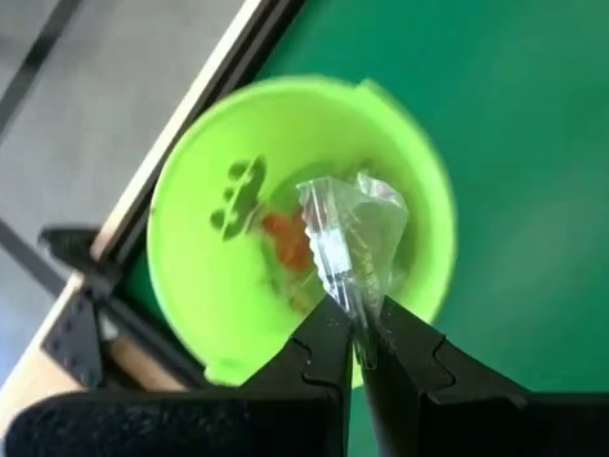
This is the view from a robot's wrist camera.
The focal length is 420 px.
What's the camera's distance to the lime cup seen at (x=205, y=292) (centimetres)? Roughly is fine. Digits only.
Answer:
24
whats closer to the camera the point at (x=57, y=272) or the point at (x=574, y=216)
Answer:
point at (x=574, y=216)
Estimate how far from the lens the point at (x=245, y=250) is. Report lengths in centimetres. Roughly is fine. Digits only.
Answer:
29
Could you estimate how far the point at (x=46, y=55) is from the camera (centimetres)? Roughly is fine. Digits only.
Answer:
138
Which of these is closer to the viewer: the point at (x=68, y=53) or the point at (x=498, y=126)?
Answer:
point at (x=498, y=126)
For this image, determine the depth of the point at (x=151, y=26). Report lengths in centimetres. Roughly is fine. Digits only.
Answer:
128
